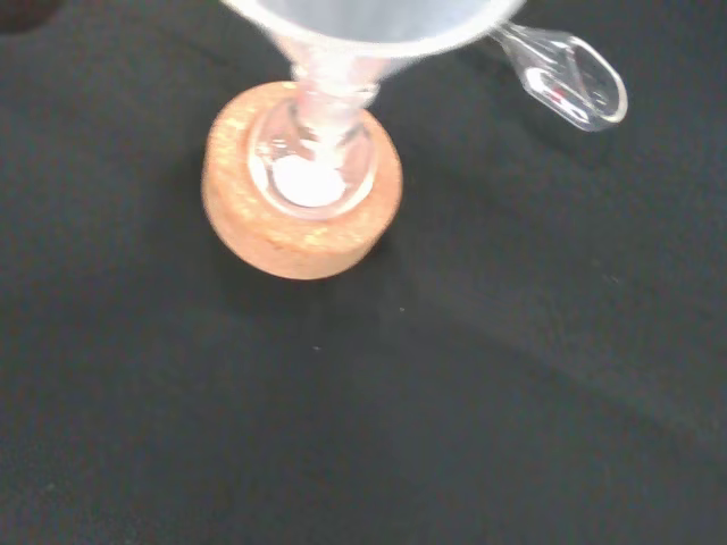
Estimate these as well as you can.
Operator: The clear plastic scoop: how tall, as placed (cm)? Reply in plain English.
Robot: It stands 2.6 centimetres high.
